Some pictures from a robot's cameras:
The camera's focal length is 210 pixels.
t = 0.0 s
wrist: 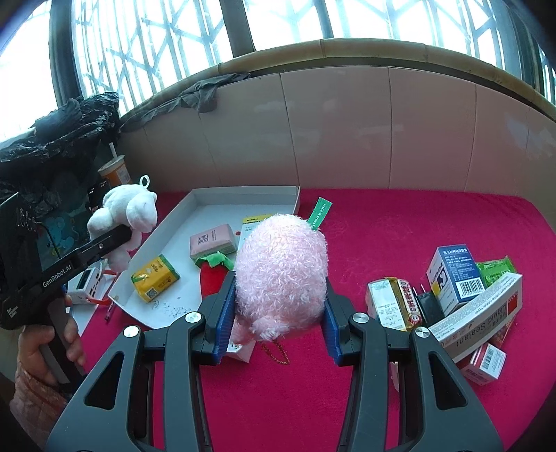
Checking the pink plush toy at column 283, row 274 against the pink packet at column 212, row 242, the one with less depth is the pink plush toy.
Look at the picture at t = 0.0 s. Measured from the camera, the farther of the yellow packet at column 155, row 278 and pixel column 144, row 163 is pixel column 144, row 163.
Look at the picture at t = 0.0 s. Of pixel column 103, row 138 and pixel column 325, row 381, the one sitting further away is pixel column 103, row 138.
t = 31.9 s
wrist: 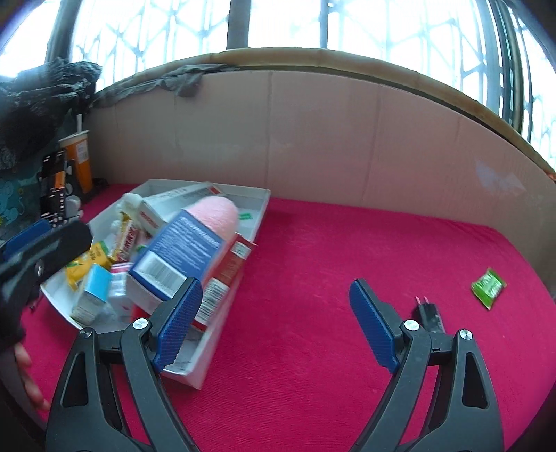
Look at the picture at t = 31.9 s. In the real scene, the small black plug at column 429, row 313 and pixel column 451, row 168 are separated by three hundred forty-two millimetres, point to point.
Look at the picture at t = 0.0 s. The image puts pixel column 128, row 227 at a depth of one hundred seventy-nine millimetres.
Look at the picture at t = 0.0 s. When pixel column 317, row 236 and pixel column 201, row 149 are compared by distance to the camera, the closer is pixel column 317, row 236.
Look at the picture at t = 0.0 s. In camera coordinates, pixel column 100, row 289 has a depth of three hundred ten millimetres.
